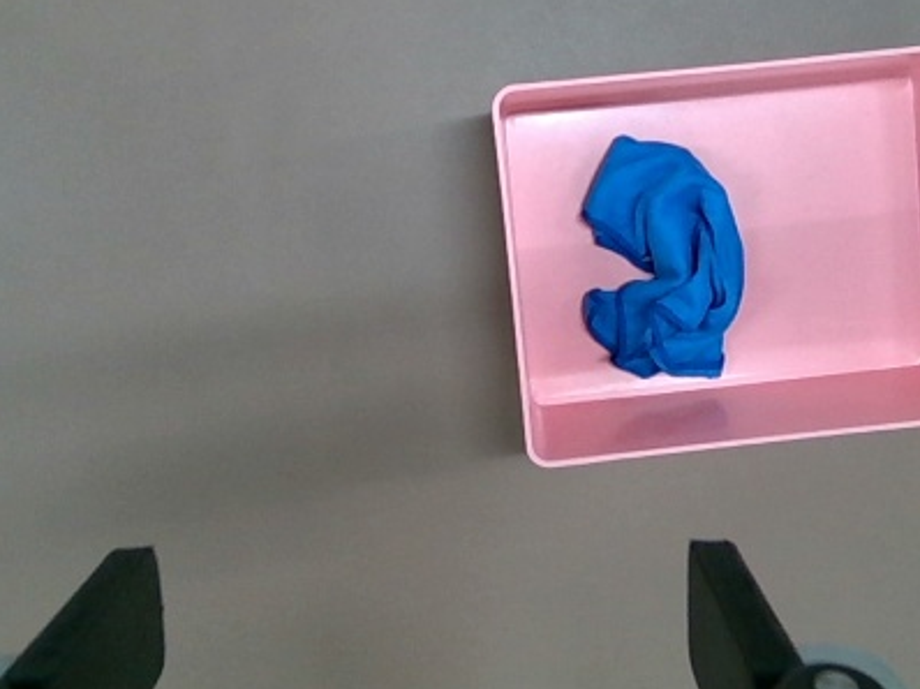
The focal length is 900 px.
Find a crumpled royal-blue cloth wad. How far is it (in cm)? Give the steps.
Position in the image: (664, 255)
Endpoints: (663, 142), (663, 373)
Span in the image = 373 - 142 = 231 px
Real span ≈ 16.3 cm
Depth = focal length × real span / span in the image = 900 × 16.3 / 231 = 63.5 cm
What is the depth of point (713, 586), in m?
0.13
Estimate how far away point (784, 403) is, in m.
0.62
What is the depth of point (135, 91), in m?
0.64
